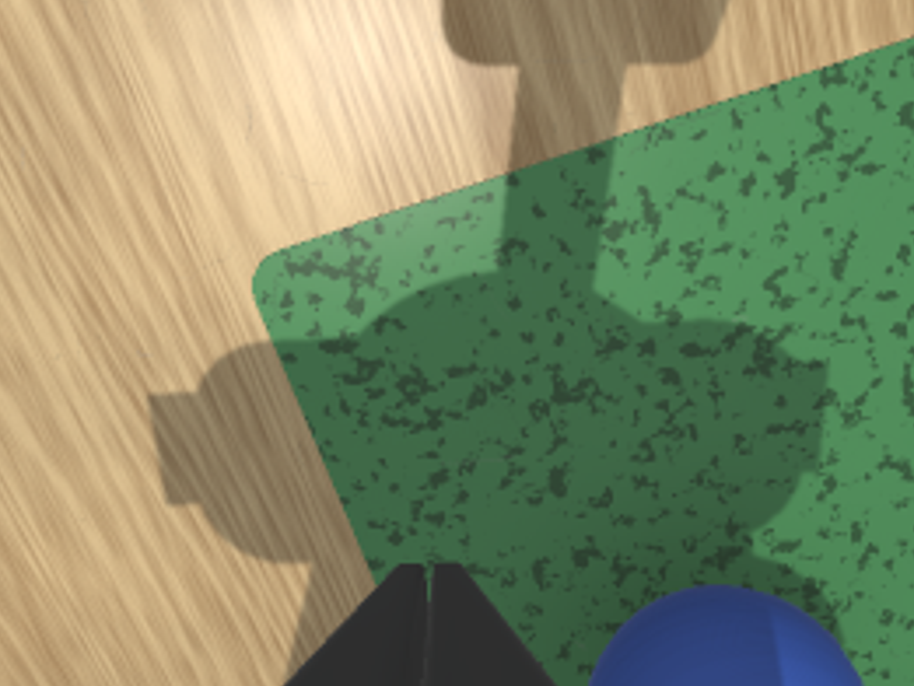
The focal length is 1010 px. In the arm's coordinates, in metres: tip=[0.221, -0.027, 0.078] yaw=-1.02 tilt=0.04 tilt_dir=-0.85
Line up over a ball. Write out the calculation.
Ball: at (726, 680)
Spot straight below the gripper: (429, 363)
Gap right in the image: about 0.059 m
Gap up in the image: about -0.056 m
Image right, in the arm's axes = (cos(yaw), sin(yaw)) = (cos(-1.02), sin(-1.02)) = (0.523, -0.852)
Image up, in the arm's axes = (-sin(yaw), cos(yaw)) = (0.852, 0.523)
Move = gap right * image right + gap up * image up = 0.059 * (0.523, -0.852) + (-0.056) * (0.852, 0.523) = (-0.017, -0.080) m
New position = tip + move = (0.221, -0.027) + (-0.017, -0.080) = (0.204, -0.107) m
Distance to move = sqrt((-0.017)^2 + (-0.080)^2) = 0.082 m
Already lined up (within 0.02 m)? 0.082 >= 0.02, so no
